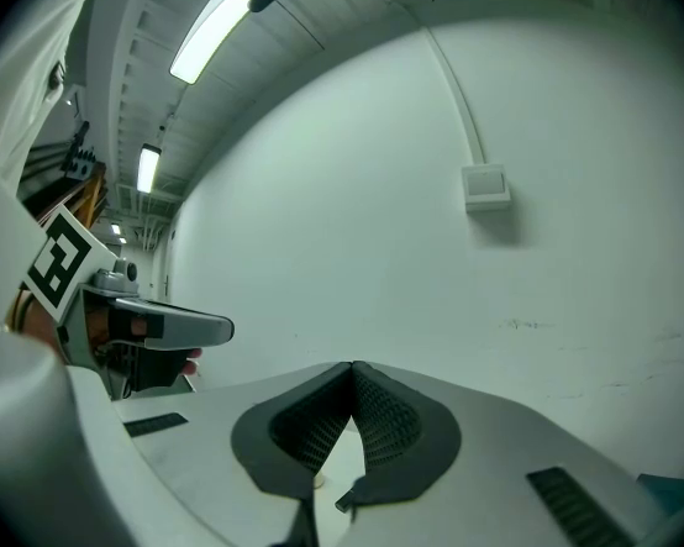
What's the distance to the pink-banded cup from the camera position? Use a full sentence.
The camera can't see the pink-banded cup from here.
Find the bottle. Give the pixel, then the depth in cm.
I don't see any bottle in this image.
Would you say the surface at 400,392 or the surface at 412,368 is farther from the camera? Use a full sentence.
Of the two, the surface at 400,392 and the surface at 412,368, the farther is the surface at 412,368.
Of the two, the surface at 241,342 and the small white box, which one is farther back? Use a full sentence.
Depth comparison of the surface at 241,342 and the small white box: the farther is the surface at 241,342.
